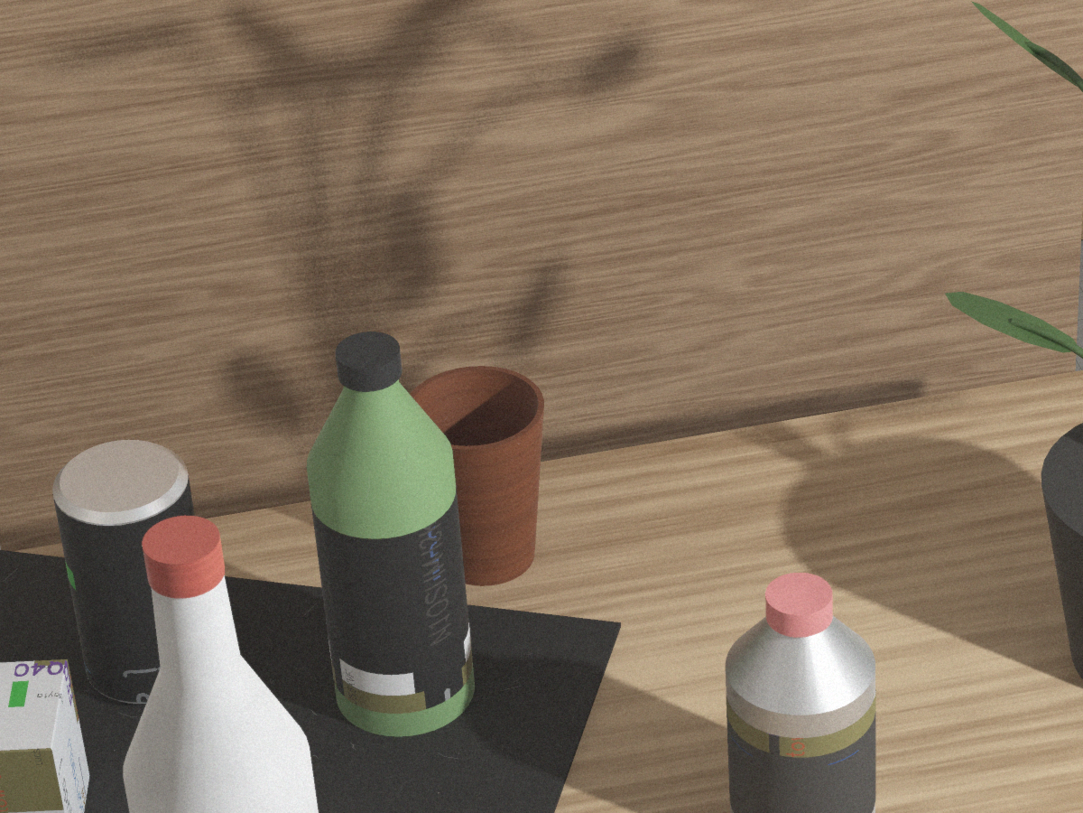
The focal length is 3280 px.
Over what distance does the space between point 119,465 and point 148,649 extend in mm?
93

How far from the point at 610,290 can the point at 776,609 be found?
70.1cm

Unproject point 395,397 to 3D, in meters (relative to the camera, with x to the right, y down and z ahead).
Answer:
(-0.068, -0.004, 1.524)

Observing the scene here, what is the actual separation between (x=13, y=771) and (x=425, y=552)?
8.53 inches

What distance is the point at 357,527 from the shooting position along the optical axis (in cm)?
153.6

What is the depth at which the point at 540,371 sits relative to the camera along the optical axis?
2.167m

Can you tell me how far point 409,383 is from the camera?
2151 millimetres

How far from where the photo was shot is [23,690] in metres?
1.539

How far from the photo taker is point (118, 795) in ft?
5.213

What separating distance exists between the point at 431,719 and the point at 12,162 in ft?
1.841

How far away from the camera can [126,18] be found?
1958 mm

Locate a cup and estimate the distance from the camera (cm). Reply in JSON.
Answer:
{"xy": [491, 464], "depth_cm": 164.9}

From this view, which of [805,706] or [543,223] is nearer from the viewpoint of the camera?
[805,706]

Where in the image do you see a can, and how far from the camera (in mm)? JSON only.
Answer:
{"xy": [111, 556], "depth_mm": 1581}

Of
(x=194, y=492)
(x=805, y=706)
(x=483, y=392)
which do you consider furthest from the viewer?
(x=194, y=492)

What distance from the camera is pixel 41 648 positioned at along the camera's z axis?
5.520 feet

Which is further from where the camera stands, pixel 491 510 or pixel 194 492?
pixel 194 492

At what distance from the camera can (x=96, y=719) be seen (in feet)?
5.364

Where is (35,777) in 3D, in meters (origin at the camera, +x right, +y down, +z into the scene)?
(-0.233, 0.171, 1.515)
